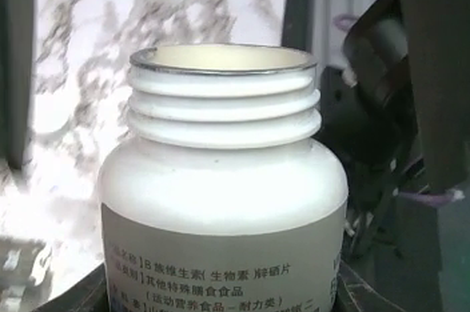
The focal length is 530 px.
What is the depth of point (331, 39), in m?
0.576
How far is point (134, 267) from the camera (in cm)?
9.3
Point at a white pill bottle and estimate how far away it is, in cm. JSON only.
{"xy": [223, 202], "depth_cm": 8.6}
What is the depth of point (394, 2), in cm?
35.9
